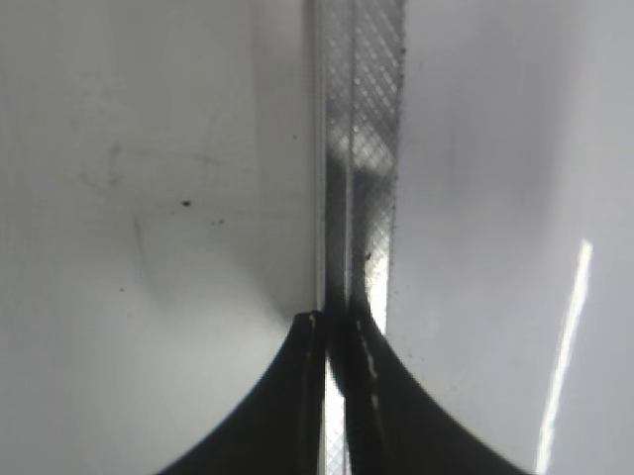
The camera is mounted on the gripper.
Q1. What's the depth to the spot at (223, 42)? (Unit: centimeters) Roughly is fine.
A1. 10 centimeters.

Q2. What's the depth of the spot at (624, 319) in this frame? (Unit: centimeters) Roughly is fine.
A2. 13 centimeters.

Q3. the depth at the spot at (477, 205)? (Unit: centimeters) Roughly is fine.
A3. 12 centimeters.

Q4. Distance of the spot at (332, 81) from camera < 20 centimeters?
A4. Yes.

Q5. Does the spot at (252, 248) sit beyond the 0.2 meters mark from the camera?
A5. No.

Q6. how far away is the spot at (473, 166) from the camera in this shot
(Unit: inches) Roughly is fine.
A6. 4 inches.

